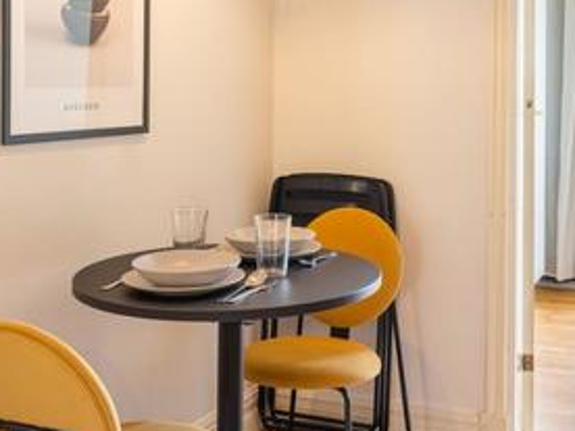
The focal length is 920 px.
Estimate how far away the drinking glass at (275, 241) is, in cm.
225.4
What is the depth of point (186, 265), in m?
2.09
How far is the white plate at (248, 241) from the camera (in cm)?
243.6
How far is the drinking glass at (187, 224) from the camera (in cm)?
232.4
